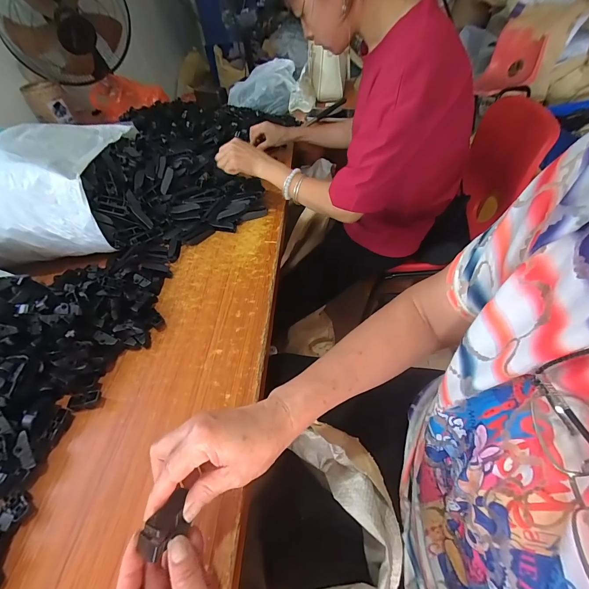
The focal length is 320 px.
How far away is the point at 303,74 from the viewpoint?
1.049 meters

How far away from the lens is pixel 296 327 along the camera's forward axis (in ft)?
3.397

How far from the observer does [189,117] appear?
1.072 metres

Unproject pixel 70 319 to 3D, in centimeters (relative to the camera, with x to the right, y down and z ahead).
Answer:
(-34.1, 3.8, 48.9)

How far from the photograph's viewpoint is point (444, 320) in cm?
34.6

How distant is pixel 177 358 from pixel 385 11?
0.709m

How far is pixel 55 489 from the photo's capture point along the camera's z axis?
1.279ft

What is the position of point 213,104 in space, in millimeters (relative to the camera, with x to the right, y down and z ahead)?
(-316, -744, 1259)

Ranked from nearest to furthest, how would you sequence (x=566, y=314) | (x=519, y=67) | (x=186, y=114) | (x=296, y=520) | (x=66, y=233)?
1. (x=566, y=314)
2. (x=66, y=233)
3. (x=296, y=520)
4. (x=186, y=114)
5. (x=519, y=67)

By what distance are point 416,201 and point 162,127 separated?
792mm

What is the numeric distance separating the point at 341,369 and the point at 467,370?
0.117m

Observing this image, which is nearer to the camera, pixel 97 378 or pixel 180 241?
pixel 97 378

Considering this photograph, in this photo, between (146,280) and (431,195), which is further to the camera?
(431,195)

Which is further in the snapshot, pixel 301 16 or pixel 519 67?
pixel 519 67

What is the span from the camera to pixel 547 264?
0.217 meters

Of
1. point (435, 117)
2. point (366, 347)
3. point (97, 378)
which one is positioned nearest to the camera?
point (366, 347)

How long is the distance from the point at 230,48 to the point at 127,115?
1.619 m

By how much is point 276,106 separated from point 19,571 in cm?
121.5

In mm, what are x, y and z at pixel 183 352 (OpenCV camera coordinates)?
(-173, 90, 500)

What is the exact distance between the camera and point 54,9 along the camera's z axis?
1062 mm

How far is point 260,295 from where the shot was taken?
562 mm

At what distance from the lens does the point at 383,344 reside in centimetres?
35.7

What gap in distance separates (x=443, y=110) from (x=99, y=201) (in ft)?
2.175
